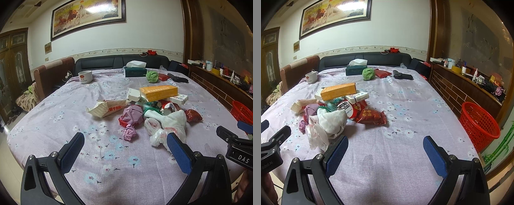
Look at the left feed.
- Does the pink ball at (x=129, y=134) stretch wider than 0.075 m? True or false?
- false
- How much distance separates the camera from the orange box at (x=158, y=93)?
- 0.24 m
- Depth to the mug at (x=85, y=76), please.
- 0.50 m
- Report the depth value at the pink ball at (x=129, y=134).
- 0.19 m
